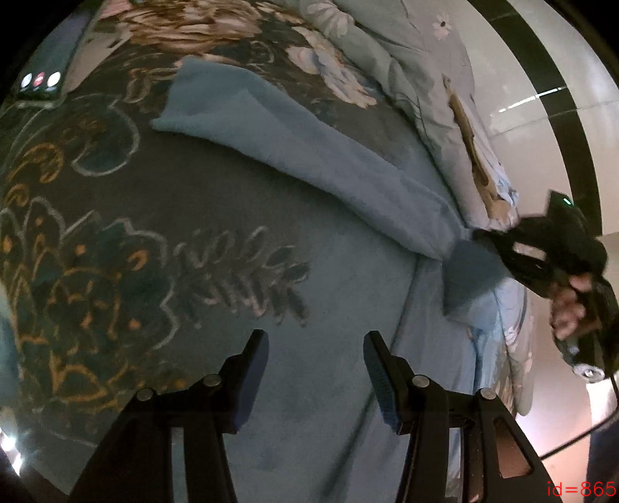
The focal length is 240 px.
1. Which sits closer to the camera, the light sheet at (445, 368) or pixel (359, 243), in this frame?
pixel (359, 243)
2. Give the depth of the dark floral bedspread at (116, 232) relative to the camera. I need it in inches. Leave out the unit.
4.0
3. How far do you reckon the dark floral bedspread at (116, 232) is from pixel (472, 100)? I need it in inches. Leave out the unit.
58.6
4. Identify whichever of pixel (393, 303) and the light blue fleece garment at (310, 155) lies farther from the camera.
pixel (393, 303)
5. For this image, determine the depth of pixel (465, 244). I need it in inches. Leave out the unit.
10.1
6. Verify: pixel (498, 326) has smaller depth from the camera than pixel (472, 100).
yes
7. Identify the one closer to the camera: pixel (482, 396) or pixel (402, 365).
pixel (482, 396)
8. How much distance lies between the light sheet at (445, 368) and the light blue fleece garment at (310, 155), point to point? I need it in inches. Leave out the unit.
12.8
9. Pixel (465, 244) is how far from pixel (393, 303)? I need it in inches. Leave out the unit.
5.3
